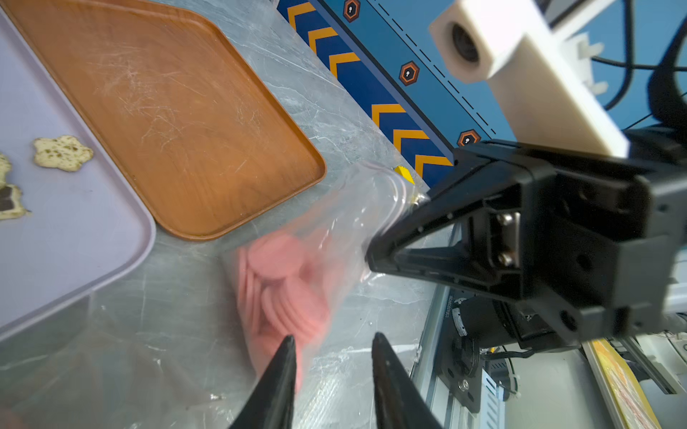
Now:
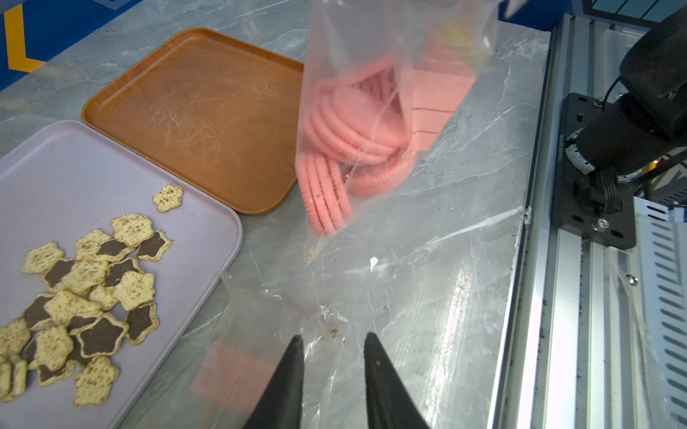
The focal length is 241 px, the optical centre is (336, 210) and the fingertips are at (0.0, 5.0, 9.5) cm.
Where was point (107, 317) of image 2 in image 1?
out of view
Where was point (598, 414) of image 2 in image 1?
out of view
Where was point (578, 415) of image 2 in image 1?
out of view
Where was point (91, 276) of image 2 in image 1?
out of view
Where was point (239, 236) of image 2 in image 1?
[144, 254]
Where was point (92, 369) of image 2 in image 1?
out of view
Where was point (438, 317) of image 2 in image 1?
out of view
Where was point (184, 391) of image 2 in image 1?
out of view
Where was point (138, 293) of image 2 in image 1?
out of view
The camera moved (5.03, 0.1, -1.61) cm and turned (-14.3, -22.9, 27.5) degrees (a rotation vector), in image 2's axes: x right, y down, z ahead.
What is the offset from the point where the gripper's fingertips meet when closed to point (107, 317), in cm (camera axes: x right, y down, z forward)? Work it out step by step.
Same point in image 1: out of view, so can't triangulate
Depth by eye ≈ 19.3 cm
Right of the camera ≈ -18.4 cm
Down from the camera ≈ 8.1 cm
From the fingertips = (right, down, depth) - fingertips = (-18.4, 8.1, 19.3) - (0.0, 5.0, 9.5) = (-18.4, 3.1, 9.8) cm
Between the fingers? no
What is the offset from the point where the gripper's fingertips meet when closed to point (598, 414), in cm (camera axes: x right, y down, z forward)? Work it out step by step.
Same point in image 1: out of view, so can't triangulate
Depth by eye ≈ 18.4 cm
Right of the camera ≈ 20.1 cm
Down from the camera ≈ 14.6 cm
From the fingertips = (right, down, depth) - fingertips = (20.1, 14.6, 18.4) - (0.0, 5.0, 9.5) = (20.1, 9.6, 8.9) cm
Between the fingers? no
